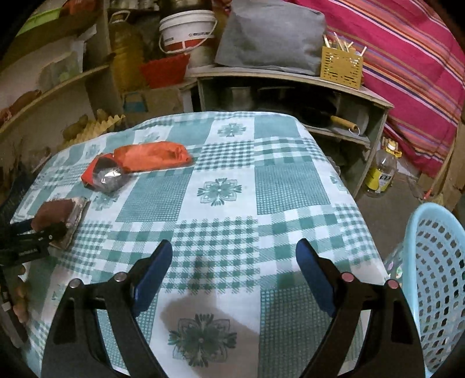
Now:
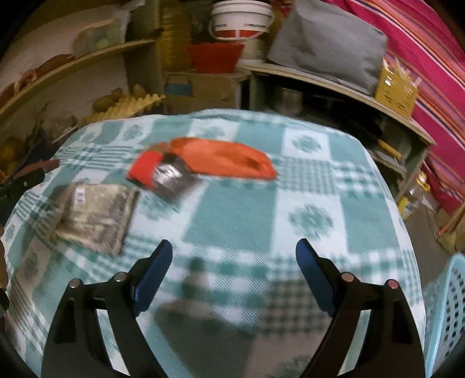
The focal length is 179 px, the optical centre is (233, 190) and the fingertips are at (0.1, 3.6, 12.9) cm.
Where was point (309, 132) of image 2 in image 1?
[235, 119]
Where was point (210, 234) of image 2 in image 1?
[135, 213]
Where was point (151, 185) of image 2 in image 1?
[99, 187]
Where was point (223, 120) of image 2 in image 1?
[159, 126]
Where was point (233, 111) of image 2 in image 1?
[167, 116]
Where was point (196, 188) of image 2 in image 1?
[131, 183]
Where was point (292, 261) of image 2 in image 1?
[195, 225]
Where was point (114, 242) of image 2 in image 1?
[70, 236]
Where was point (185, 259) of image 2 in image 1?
[117, 233]
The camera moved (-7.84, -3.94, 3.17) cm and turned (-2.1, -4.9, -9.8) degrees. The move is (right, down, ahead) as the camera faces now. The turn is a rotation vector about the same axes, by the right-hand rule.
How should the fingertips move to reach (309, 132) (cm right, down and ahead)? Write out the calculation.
Match in image 1: (235, 119)
Lens distortion: too large to triangulate
Estimated depth ~ 29.0 cm
Right of the camera ~ 13.7 cm
Down from the camera ~ -10.6 cm
From the fingertips = (right, down, depth) - fingertips = (13.7, -10.6, 29.0) - (0.1, 3.6, 12.9) = (13.6, -14.2, 16.1) cm
Between the fingers? no
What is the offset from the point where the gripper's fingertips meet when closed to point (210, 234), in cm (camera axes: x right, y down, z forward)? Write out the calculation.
Match in image 1: (135, 213)
Lens distortion: too large to triangulate
Estimated depth ~ 16.1 cm
Right of the camera = (x - centre x) * depth / focal length = (210 - 233) * 16.1 / 179 = -2.1 cm
Down from the camera = (y - centre y) * depth / focal length = (234 - 190) * 16.1 / 179 = 4.0 cm
From the fingertips = (right, down, depth) - fingertips = (-2.1, 4.0, 16.1) - (0.1, 3.6, 12.9) = (-2.2, 0.4, 3.2) cm
Between the fingers? no
